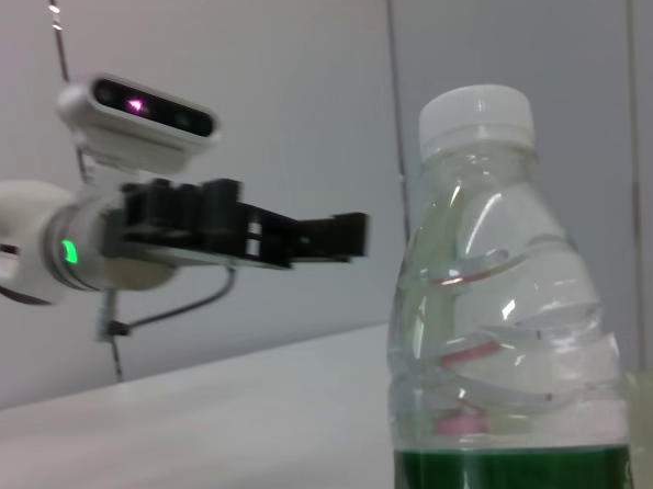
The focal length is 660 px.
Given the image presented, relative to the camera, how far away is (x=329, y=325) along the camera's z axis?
0.91 metres

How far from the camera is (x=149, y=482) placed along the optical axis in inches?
21.66

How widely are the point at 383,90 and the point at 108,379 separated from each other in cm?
50.8

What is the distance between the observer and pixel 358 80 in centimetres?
87.4

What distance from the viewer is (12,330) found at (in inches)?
30.08

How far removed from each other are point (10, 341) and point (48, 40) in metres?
0.34

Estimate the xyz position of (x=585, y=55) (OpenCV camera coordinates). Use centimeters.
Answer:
(22.5, -16.5, 57.8)

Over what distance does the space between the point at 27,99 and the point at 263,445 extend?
45.8 centimetres

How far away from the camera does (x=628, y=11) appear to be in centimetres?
52.9

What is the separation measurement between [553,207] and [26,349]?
23.52 inches

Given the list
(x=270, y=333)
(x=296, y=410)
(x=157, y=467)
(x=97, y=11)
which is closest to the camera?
(x=157, y=467)

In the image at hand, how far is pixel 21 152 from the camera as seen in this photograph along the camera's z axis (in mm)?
746

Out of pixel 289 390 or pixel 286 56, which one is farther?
pixel 286 56

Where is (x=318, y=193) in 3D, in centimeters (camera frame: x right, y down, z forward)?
(-1.0, -6.7, 87.4)

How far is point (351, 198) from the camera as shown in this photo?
892mm

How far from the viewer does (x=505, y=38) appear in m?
0.67

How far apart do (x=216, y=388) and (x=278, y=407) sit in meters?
0.10

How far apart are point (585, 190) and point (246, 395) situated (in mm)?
401

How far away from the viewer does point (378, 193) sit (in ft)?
2.96

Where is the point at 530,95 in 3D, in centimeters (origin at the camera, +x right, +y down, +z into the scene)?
(20.1, -14.6, 65.3)

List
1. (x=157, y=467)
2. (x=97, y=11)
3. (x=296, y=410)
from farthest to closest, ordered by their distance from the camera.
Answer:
(x=97, y=11) > (x=296, y=410) > (x=157, y=467)

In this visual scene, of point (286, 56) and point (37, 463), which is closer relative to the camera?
point (37, 463)

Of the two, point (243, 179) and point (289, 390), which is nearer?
point (289, 390)
